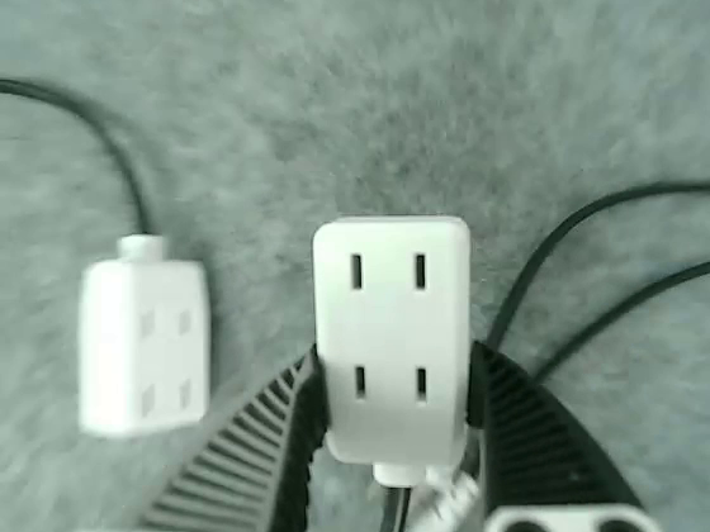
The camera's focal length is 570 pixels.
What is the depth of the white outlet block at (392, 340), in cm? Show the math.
True size ≈ 5.2 cm
Edge pixels: (391, 217), (394, 465)
Size in pixels = √((394 - 391)² + (465 - 217)²) = 248 px
Depth = focal length · true size / size in pixels = 570 · 5.2 / 248 = 12.0 cm
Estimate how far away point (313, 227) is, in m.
0.177
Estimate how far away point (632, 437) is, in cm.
17.7
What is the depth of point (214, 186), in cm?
17.7
